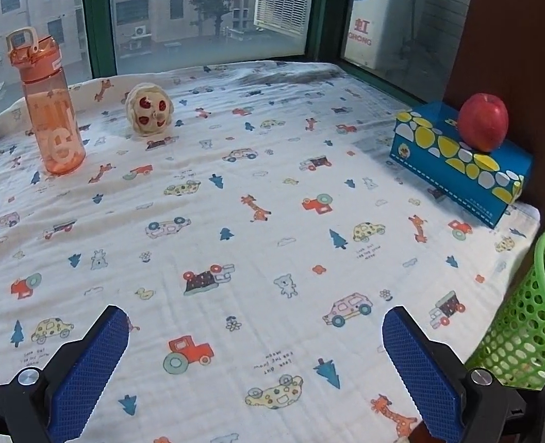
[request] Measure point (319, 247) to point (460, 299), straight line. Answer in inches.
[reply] 7.0
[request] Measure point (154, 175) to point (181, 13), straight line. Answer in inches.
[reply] 17.7
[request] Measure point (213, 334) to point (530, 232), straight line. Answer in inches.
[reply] 19.2
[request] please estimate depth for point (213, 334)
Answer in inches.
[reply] 10.7
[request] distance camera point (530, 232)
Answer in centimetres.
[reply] 38.5
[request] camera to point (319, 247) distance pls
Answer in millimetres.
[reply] 359
